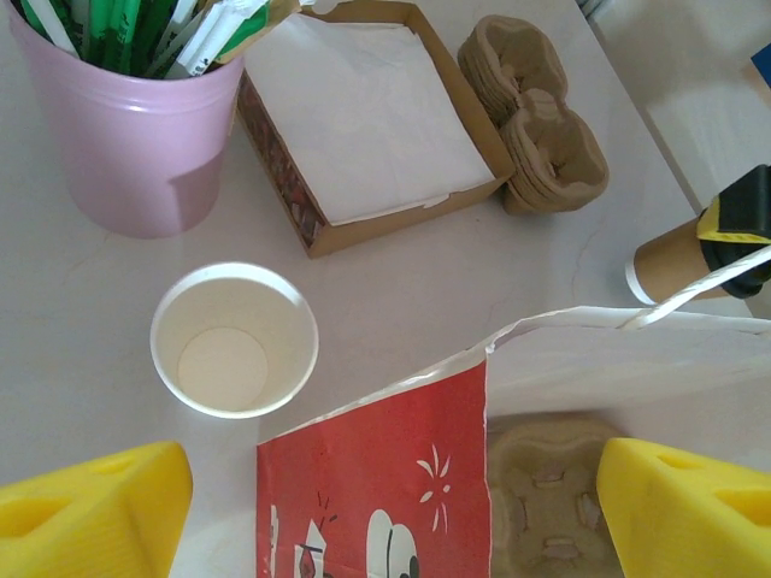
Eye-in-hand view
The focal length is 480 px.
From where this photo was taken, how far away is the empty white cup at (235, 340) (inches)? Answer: About 13.5 inches.
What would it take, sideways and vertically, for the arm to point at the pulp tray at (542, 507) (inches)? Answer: Right by 4.1 inches; down by 8.0 inches.
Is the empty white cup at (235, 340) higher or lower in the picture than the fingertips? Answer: Higher.
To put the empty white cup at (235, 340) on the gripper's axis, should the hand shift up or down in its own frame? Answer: Down.
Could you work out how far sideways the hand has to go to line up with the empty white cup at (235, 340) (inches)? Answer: Left by 4.4 inches.
